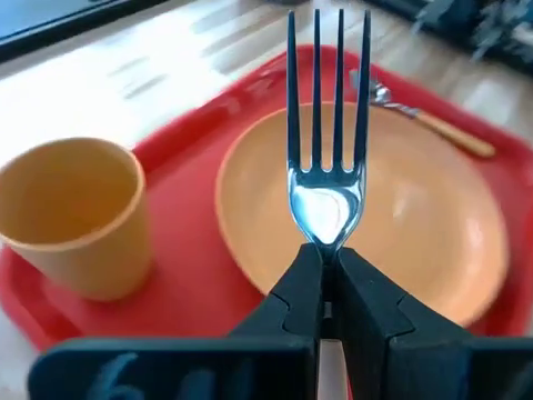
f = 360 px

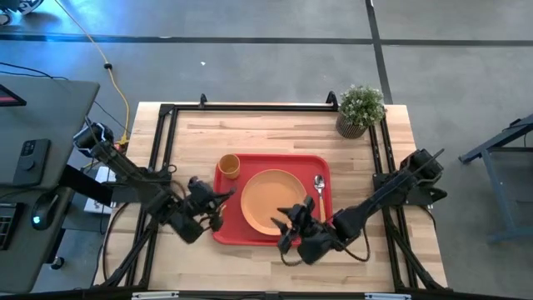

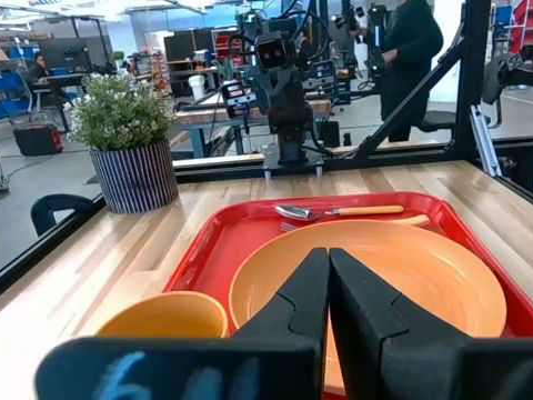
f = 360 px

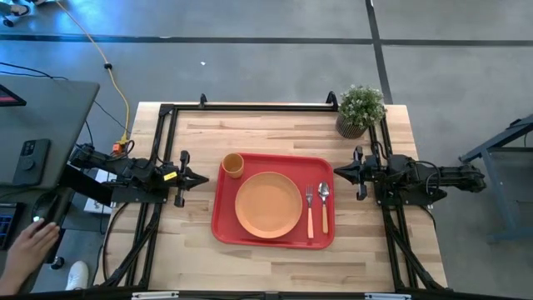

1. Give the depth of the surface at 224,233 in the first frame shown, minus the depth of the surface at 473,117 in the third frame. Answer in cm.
-41.8
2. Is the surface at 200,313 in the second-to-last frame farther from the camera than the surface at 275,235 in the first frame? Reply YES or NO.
NO
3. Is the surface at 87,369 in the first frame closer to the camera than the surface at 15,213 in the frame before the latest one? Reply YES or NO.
YES
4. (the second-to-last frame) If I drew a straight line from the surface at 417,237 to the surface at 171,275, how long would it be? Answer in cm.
30.8
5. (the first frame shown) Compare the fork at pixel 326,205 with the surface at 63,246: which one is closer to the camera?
fork at pixel 326,205
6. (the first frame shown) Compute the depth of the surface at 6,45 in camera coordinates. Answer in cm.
43.5
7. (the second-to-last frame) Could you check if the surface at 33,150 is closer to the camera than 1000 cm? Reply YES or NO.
YES
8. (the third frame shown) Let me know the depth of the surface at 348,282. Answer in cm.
8.0
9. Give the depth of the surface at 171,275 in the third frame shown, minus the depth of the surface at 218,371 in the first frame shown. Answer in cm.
43.2
